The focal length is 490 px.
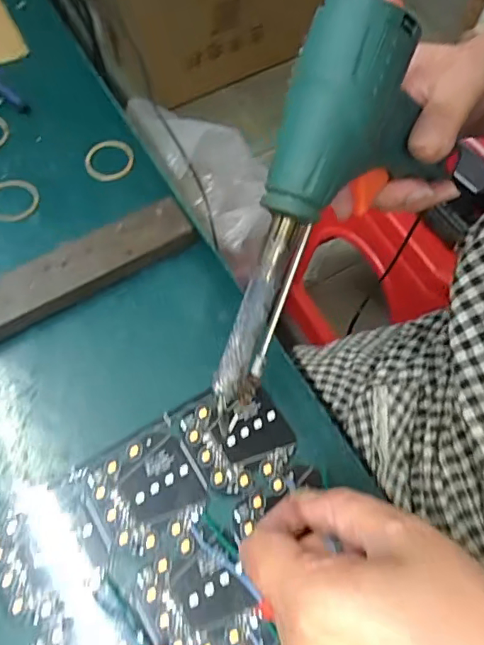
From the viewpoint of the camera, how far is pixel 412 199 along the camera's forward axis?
26.6 cm

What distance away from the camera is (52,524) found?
0.787 feet

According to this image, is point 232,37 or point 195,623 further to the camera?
point 232,37

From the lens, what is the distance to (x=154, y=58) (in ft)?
4.551

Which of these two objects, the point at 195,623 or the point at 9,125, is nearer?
the point at 195,623

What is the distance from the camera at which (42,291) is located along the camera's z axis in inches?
10.93

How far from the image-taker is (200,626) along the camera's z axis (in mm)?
224

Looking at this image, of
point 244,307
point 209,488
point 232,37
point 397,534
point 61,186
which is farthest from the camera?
point 232,37

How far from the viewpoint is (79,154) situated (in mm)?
338

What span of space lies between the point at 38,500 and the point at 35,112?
264 mm

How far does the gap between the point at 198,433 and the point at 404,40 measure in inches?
7.92

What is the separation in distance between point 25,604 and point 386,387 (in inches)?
10.30

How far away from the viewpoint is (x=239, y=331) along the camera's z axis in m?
0.219

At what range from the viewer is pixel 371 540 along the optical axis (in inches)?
7.40

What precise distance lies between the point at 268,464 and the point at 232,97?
132.0 cm

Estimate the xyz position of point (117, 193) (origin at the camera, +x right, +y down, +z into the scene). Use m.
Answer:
(-0.082, -0.086, 0.328)

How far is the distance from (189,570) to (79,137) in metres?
0.282

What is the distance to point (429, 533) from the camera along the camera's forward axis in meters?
0.182

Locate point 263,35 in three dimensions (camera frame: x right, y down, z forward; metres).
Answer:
(0.057, -0.770, 1.346)

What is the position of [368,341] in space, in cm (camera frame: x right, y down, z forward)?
(11.7, 1.8, 45.7)

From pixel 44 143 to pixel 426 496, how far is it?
33.7 cm

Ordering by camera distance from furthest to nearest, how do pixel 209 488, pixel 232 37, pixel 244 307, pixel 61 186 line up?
pixel 232 37, pixel 61 186, pixel 209 488, pixel 244 307
